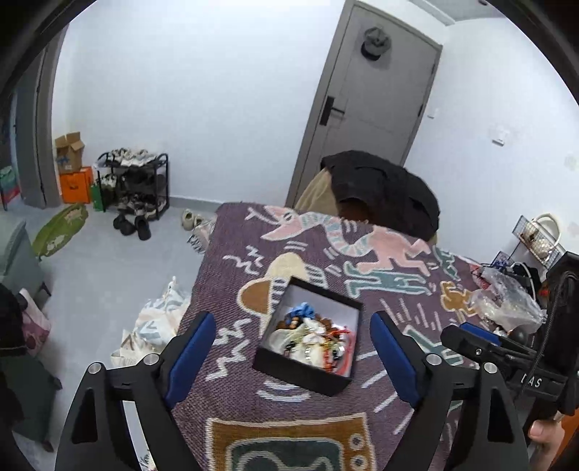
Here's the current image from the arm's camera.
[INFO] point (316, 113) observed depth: 54.6 inches
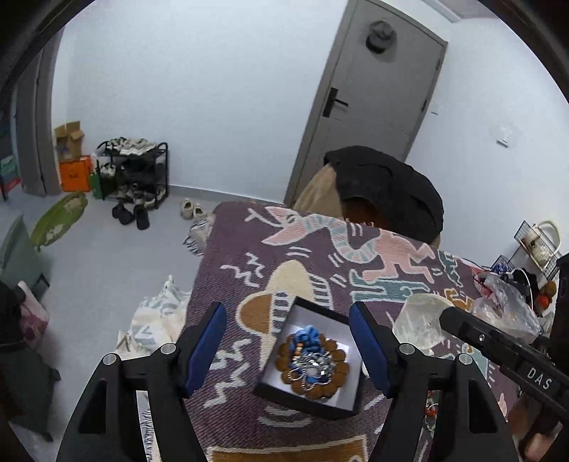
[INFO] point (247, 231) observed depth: 16.1 inches
